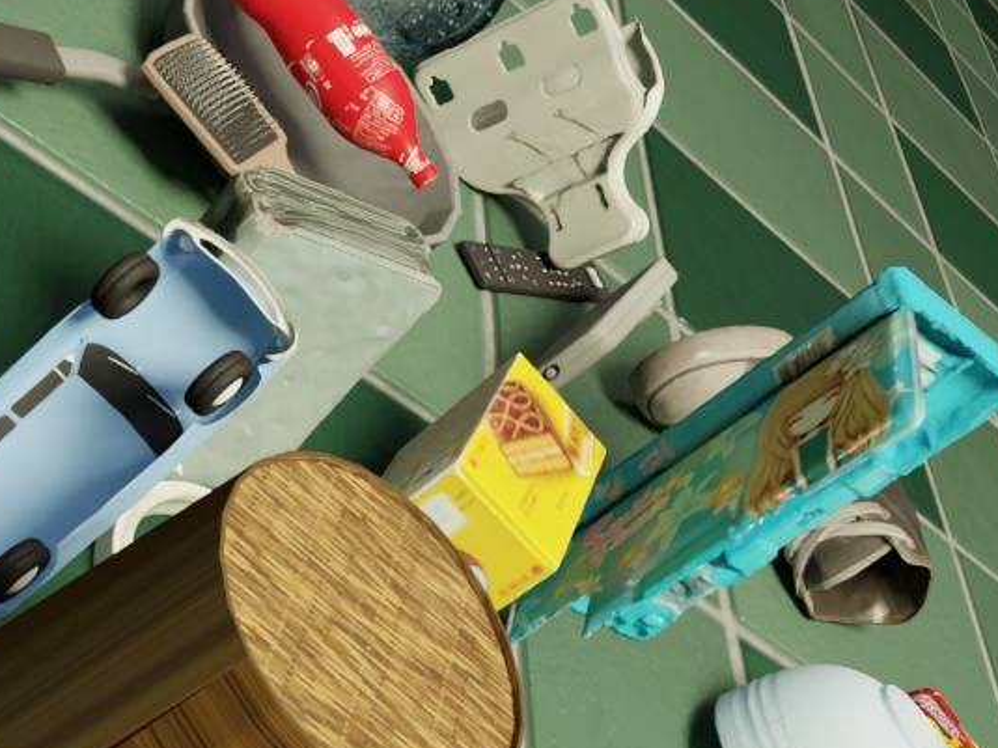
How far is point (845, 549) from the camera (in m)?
0.953
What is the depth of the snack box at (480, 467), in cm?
72.8
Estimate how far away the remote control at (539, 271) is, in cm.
99.1
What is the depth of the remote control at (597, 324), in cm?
92.2
